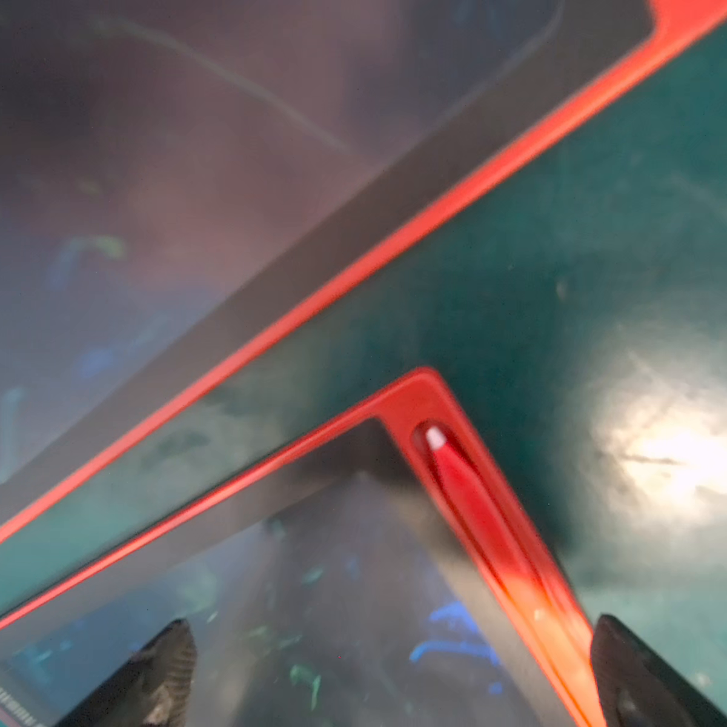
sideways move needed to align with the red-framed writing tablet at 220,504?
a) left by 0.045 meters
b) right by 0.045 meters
a)
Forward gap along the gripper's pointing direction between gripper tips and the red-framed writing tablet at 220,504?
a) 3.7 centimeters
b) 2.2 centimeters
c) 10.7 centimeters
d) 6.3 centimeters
b)
